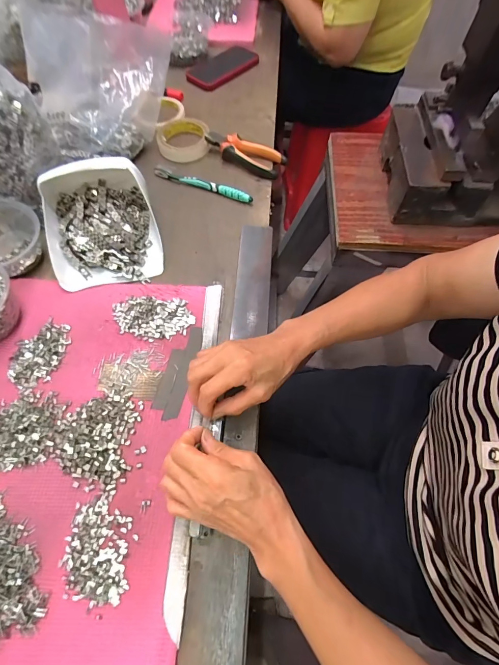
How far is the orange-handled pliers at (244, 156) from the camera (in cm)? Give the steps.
Opposite edges: (207, 133), (281, 165)
Real span across the view ≈ 14.5 cm
Span in pixels = sqrt((281 - 207)^2 + (165 - 133)^2) = 81 px
Focal length ≈ 330 px
Distance = focal length * real span / span in pixels = 330 * 14.5 / 81 = 59.1 cm
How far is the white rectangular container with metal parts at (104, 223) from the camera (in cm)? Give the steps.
Opposite edges: (90, 158), (110, 284)
Real span across the view ≈ 18.4 cm
Span in pixels = sqrt((110 - 90)^2 + (284 - 158)^2) = 128 px
Distance = focal length * real span / span in pixels = 330 * 18.4 / 128 = 47.4 cm
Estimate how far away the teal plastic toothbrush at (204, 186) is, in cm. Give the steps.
Opposite edges: (154, 170), (252, 200)
Real span across the view ≈ 17.6 cm
Span in pixels = sqrt((252 - 154)^2 + (200 - 170)^2) = 102 px
Distance = focal length * real span / span in pixels = 330 * 17.6 / 102 = 56.9 cm
